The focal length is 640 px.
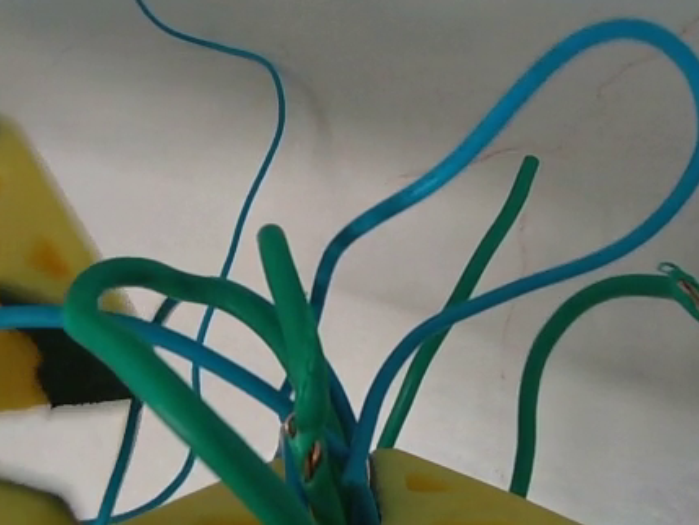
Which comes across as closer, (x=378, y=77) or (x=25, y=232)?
(x=25, y=232)

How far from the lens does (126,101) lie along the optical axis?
0.787ft

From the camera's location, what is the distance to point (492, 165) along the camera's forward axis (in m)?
0.165

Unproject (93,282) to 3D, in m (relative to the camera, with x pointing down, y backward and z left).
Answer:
(0.002, -0.070, 0.028)

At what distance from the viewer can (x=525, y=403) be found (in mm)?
159

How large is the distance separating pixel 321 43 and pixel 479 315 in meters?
0.095

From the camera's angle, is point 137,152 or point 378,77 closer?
point 378,77

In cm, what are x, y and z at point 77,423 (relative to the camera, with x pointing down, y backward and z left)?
(6.3, -25.2, 10.7)

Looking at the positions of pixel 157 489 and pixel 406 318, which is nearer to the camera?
pixel 406 318

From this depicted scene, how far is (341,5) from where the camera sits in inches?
7.49

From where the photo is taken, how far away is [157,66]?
0.231 metres

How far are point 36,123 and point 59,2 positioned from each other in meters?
0.051

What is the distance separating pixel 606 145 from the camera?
151 mm

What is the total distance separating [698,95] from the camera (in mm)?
141

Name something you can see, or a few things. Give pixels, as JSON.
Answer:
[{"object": "cables", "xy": [318, 414]}]

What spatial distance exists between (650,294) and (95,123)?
20.7 centimetres

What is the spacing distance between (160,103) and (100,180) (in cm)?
4.2

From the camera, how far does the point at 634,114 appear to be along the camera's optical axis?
0.148 m
